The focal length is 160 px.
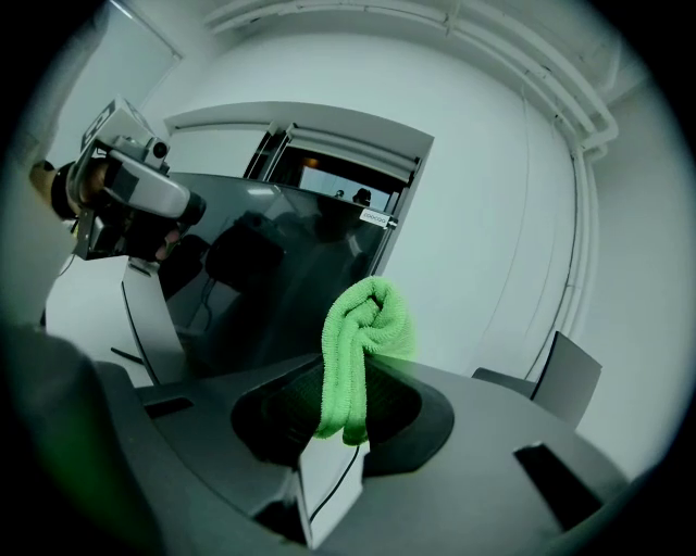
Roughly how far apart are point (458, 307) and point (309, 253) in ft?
2.075

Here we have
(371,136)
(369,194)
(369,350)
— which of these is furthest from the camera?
(369,194)

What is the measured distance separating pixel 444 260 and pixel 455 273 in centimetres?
6.7

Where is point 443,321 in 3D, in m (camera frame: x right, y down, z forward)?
(0.357, 0.177, 0.556)

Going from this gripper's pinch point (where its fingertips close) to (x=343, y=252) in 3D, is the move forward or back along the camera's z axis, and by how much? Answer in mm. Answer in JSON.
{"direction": "forward", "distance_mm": 22}

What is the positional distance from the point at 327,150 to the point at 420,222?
63.1 cm

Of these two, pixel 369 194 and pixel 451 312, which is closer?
pixel 451 312

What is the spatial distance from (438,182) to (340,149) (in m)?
0.538

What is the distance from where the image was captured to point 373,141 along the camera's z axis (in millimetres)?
682

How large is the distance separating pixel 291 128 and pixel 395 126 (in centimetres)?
57.0

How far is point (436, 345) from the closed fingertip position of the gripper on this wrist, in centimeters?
61.6

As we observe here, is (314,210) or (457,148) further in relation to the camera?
(457,148)

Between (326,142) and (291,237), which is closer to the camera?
(291,237)

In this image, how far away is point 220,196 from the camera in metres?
0.172

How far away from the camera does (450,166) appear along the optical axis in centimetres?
51.5

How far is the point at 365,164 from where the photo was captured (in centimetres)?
74.2

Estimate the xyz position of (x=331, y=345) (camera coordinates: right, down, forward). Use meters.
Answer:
(-0.010, 0.040, 0.088)

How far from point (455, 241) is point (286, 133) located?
100.2cm

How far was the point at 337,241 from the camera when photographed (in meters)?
0.130

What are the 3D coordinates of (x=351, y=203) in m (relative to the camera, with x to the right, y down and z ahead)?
(0.003, -0.061, 0.133)

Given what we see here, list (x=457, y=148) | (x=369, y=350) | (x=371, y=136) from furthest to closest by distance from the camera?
(x=371, y=136) > (x=457, y=148) > (x=369, y=350)

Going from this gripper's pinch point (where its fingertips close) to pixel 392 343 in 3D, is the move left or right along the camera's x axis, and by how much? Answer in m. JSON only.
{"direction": "right", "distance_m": 0.033}

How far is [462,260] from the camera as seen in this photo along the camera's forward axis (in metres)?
0.539

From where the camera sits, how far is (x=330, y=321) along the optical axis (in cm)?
9.2

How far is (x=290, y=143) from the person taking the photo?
751 millimetres

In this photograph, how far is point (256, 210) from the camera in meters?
0.154

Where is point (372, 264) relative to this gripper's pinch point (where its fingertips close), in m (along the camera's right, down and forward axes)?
(0.025, -0.061, 0.017)
